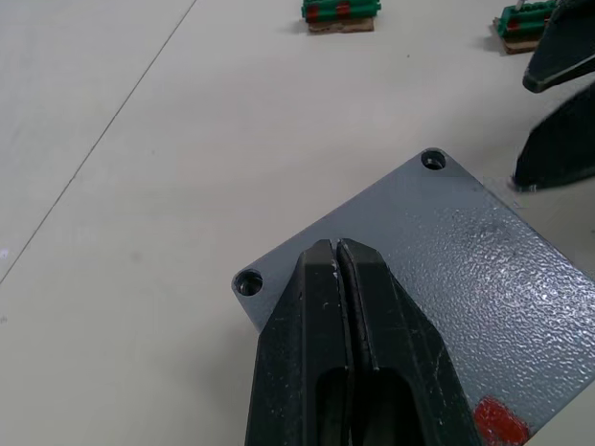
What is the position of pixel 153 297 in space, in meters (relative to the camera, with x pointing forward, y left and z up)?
(0.167, 0.063, -0.033)

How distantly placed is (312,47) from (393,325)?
0.213 m

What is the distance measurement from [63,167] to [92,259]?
2.66 inches

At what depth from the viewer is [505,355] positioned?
0.089 m

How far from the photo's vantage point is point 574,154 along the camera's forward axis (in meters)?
0.112

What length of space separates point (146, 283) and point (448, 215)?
131mm

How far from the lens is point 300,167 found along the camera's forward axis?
0.629ft

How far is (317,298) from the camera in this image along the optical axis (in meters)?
0.070

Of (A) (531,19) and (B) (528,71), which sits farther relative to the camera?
(A) (531,19)

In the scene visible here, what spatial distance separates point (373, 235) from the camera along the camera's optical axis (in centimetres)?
10.8

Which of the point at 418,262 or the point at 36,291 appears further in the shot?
the point at 36,291

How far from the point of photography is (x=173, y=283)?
0.554 feet

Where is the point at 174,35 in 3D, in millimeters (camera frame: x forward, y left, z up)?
(257, 84, 128)

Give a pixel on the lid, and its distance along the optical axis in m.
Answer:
(471,253), 0.103 m

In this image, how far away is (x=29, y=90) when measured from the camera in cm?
24.7

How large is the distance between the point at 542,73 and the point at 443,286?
0.062m

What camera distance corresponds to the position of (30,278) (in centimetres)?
18.0
